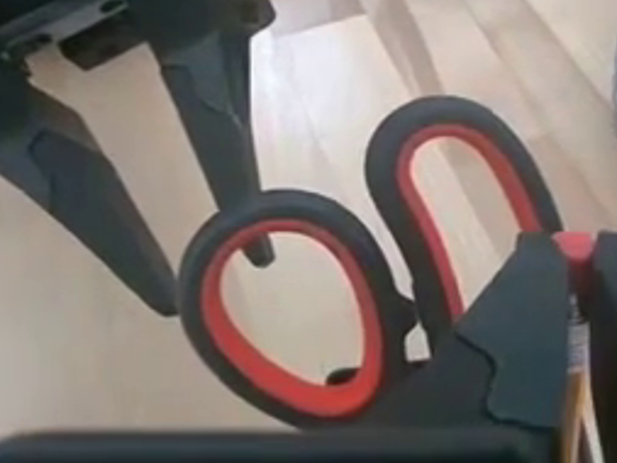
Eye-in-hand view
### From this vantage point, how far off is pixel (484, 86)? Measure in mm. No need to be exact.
354

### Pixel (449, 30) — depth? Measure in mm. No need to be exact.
378

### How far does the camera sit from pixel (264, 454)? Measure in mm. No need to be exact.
36

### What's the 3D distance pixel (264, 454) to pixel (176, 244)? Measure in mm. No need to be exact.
297

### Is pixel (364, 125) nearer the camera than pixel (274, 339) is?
no

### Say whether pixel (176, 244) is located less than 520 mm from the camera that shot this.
yes

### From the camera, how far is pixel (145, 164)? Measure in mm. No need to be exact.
355

